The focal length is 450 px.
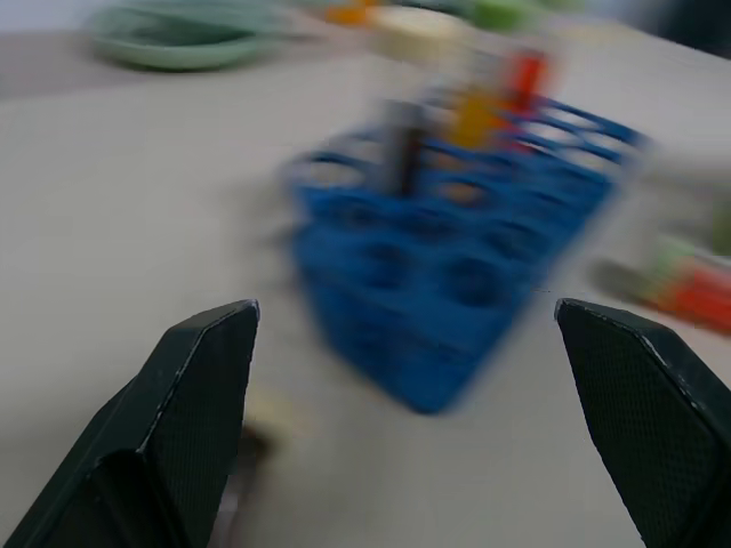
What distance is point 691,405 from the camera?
61 millimetres

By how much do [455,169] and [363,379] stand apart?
0.412 ft

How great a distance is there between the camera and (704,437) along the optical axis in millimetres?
59

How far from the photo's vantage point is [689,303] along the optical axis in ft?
0.73

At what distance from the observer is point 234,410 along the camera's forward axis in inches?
3.39

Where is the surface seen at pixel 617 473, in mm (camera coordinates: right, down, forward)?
(45, 36, 80)

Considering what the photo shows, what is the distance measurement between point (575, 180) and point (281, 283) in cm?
17.5

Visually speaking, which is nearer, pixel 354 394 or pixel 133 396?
pixel 133 396

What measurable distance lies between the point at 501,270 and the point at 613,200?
181 millimetres

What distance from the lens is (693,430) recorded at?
61mm

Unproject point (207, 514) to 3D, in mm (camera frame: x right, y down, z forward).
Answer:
(-25, 38, 71)

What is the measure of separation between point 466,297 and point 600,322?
0.10 metres

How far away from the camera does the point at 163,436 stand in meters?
0.06

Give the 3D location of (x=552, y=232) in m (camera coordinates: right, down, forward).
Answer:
(0.086, -0.020, 0.208)

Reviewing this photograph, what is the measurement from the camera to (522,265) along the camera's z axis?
0.19 m

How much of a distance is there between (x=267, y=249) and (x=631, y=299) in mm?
195

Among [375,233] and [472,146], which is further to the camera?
[472,146]

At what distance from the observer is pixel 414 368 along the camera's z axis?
0.588 ft

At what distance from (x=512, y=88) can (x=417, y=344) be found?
0.694ft

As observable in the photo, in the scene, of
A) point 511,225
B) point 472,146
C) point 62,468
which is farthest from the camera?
point 472,146

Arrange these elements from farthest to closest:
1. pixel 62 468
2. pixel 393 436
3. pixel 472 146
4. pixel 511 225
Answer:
pixel 472 146 → pixel 511 225 → pixel 393 436 → pixel 62 468

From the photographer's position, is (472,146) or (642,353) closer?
(642,353)

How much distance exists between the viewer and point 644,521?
2.80 inches
